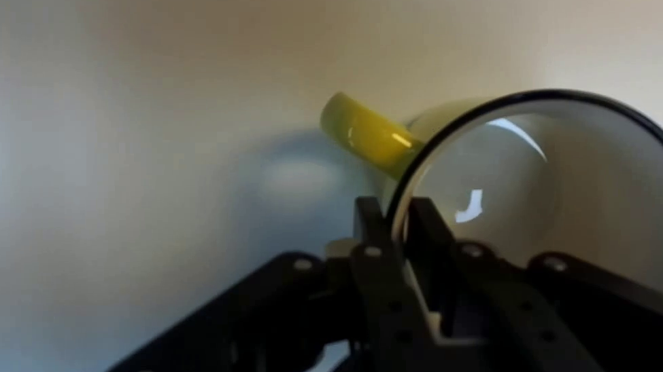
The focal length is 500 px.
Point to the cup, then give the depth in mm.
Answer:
[610,190], 198 mm

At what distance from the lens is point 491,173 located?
237 millimetres

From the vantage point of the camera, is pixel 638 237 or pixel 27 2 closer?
pixel 638 237

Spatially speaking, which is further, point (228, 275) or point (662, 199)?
point (228, 275)

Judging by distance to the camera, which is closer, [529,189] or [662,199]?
[662,199]

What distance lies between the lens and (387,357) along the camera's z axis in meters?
0.084

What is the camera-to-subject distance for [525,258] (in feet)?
0.791

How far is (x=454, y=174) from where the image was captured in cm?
23.8

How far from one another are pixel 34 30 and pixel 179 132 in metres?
0.084

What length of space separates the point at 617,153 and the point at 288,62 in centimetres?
13.9

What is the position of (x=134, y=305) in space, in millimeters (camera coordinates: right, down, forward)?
(-104, 63, 259)

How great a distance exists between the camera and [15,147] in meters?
0.243

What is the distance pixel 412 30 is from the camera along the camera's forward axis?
0.225 metres

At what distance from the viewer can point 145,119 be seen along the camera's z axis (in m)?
0.238

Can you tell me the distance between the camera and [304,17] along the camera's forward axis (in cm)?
22.4

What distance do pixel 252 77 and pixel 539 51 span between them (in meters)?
0.130

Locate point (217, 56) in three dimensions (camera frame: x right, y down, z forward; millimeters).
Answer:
(-54, -61, 229)

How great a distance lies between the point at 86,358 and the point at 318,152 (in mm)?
170
